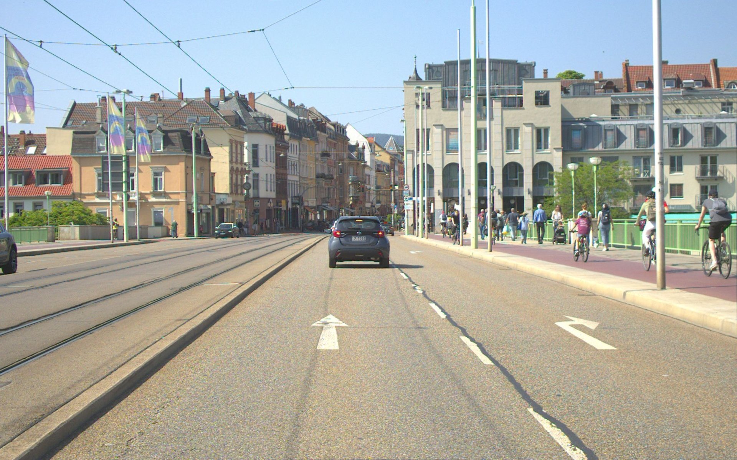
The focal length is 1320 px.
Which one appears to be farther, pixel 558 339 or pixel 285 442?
pixel 558 339

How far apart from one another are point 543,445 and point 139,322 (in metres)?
9.24

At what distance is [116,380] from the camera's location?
433 inches

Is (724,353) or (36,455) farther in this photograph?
(724,353)

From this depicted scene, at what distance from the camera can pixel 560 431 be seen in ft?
30.1

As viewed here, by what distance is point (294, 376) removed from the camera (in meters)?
12.1

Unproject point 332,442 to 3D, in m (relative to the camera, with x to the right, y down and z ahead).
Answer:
(-0.22, 1.41, 8.57)

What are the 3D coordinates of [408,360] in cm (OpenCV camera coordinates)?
(44, 138, 1357)

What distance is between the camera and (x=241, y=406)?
33.3 ft

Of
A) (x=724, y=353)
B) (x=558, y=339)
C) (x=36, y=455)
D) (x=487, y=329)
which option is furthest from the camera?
(x=487, y=329)

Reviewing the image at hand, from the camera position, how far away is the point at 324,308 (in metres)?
20.6

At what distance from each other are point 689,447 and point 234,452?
294cm

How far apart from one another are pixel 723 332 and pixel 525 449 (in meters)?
8.83

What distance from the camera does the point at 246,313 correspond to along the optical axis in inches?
765

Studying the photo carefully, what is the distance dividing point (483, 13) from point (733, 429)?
46.5 m

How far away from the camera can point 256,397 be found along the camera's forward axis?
1074 centimetres

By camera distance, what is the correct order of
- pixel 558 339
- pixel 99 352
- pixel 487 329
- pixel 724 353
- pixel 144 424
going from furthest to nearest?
pixel 487 329, pixel 558 339, pixel 724 353, pixel 99 352, pixel 144 424

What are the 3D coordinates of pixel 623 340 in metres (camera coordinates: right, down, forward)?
(3.10, 1.38, 15.80)

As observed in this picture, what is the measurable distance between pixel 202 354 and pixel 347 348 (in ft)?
5.56

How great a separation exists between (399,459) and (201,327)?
8191 millimetres

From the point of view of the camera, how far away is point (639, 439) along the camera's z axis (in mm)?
8833

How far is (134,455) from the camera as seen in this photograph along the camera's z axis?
820 cm

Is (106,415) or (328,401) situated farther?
(328,401)
